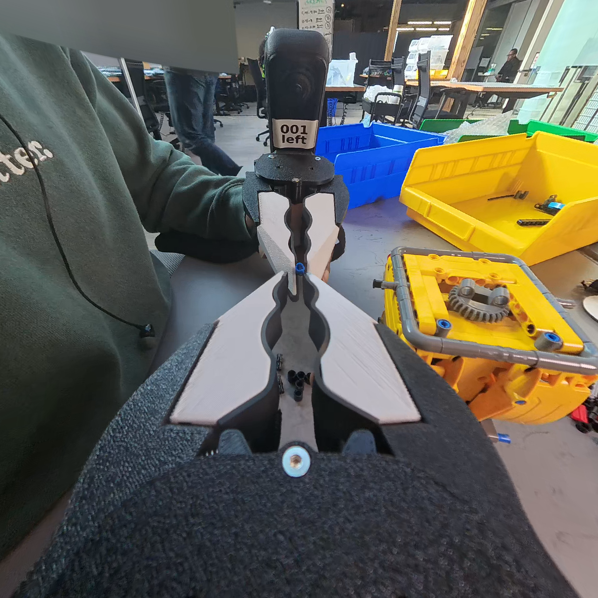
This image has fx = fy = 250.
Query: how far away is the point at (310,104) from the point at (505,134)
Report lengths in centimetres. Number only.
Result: 52.9
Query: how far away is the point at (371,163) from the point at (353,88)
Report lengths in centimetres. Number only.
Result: 250.7
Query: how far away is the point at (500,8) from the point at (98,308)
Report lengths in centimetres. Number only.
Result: 825.8
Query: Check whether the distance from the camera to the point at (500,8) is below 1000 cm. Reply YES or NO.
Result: YES
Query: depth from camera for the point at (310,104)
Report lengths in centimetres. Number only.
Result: 19.7
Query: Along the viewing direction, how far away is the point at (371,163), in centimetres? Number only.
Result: 43.3
